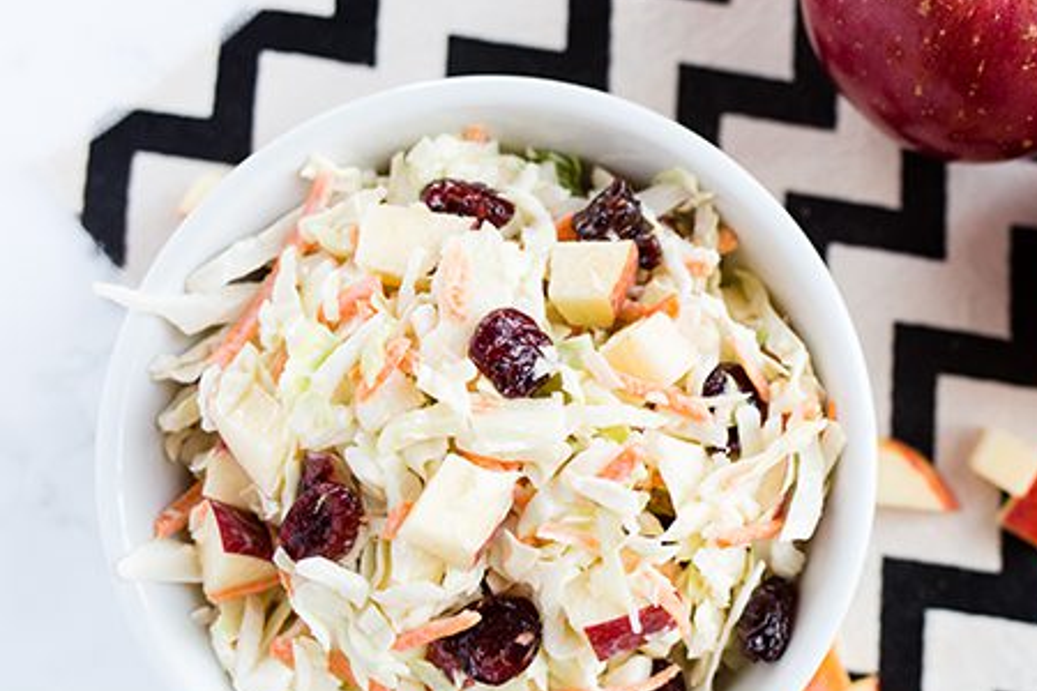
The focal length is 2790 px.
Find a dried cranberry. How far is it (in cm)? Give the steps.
Location: (491, 643)
Edge pixels: (438, 669), (540, 616)
Apparent span = √((540 - 438)² + (669 - 616)²) = 115 px
Real span ≈ 2.2 cm
Distance = focal length × real span / apparent span = 2790 × 2.2 / 115 = 53.4 cm
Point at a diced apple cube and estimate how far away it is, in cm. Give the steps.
Location: (459, 510)
Edge pixels: (420, 549), (498, 471)
Apparent span = √((498 - 420)² + (549 - 471)²) = 110 px
Real span ≈ 2.1 cm
Distance = focal length × real span / apparent span = 2790 × 2.1 / 110 = 53.3 cm
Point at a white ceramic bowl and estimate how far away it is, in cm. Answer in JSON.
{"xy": [157, 480], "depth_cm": 55.4}
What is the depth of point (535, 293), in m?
0.539
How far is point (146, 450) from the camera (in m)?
0.551
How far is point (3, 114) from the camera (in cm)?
62.1
